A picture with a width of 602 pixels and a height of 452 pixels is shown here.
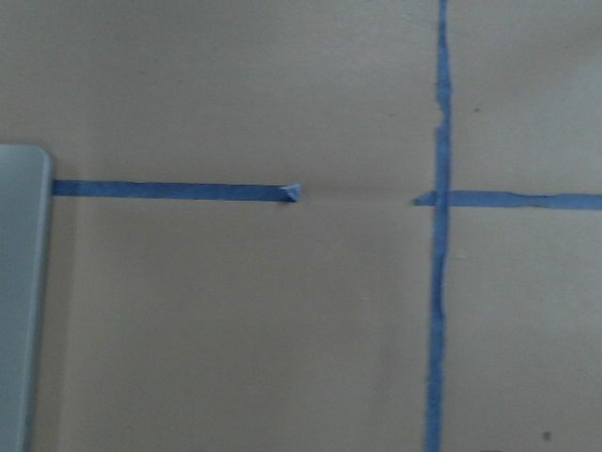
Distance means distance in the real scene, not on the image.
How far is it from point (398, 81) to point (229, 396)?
228 millimetres

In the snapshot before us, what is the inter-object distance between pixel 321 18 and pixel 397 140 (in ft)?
0.309

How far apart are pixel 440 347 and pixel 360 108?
0.161 meters

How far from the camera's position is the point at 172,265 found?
0.272m

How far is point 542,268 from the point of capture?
28.2 cm

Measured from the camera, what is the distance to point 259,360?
0.892 ft

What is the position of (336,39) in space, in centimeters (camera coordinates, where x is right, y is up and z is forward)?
(2.2, 12.1, 28.4)

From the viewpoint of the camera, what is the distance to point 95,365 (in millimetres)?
268

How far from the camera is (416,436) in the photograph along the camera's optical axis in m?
0.274

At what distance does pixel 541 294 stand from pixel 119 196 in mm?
277

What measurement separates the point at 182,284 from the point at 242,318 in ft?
0.142

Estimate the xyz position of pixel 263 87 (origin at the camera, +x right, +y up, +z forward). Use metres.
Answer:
(-0.025, 0.089, 0.280)

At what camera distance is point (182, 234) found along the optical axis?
27.4 centimetres

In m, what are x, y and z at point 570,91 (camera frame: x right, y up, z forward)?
(0.179, 0.088, 0.289)

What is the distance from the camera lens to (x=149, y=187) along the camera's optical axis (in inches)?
10.82

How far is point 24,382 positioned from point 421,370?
24.6 cm

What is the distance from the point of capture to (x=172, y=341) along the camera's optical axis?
0.270m

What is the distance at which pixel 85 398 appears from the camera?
0.874 feet
